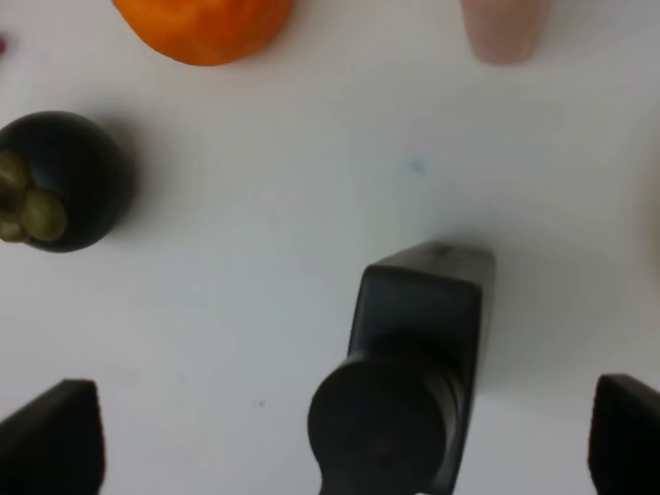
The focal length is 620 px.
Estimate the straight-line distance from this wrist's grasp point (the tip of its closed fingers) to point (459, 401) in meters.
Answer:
0.049

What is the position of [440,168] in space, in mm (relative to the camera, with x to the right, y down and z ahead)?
(48, -36, 271)

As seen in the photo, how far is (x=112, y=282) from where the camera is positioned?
1.049 feet

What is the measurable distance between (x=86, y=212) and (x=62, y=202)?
10 millimetres

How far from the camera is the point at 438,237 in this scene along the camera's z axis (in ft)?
0.895

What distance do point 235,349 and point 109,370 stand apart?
0.236ft

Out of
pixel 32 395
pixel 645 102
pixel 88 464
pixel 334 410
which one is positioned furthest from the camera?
pixel 32 395

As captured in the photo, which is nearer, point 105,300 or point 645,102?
point 645,102

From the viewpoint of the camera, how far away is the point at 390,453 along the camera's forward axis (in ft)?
0.461

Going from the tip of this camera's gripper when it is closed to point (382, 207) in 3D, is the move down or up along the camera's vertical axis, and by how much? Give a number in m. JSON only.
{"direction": "up", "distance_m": 0.050}

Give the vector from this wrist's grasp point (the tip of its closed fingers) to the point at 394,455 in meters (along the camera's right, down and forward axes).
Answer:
(0.010, 0.015, 0.020)

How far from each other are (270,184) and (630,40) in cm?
16.2

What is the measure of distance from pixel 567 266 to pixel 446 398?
139mm

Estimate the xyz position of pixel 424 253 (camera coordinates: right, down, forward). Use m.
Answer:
(0.034, 0.001, 0.226)

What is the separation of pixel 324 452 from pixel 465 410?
0.152ft

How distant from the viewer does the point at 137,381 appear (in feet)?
1.046

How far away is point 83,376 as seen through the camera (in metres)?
0.328

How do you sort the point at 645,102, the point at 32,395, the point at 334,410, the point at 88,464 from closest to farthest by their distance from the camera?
the point at 88,464 → the point at 334,410 → the point at 645,102 → the point at 32,395

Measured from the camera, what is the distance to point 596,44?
25.3cm

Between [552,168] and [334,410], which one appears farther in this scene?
[552,168]

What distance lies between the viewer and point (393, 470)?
5.52 inches

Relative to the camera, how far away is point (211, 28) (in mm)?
243

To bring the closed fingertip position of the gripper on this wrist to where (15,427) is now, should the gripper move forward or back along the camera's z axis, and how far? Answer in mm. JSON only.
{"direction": "back", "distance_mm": 23}

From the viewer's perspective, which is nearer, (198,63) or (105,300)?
(198,63)

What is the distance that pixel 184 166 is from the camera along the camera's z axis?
0.305 meters

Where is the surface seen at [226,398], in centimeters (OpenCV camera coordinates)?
(-5.1, 7.2, 30.5)
